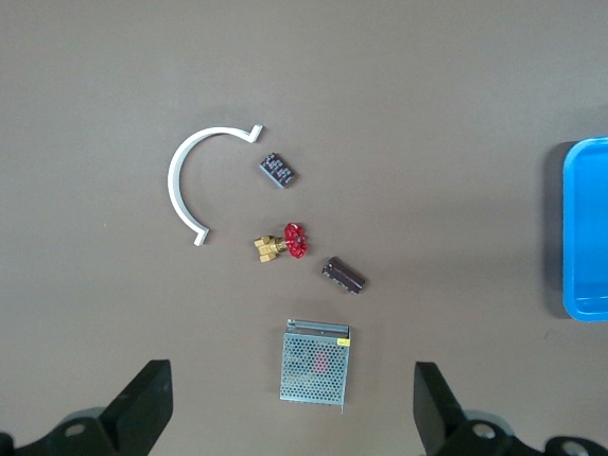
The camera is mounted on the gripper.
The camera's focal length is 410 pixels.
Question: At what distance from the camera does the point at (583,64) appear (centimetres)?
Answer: 55.5 centimetres

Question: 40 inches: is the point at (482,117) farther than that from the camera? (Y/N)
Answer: N

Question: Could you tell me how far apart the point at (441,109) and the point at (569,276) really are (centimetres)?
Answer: 29.8 centimetres

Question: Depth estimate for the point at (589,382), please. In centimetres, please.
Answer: 62.4 centimetres

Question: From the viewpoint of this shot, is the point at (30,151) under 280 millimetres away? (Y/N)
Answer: N

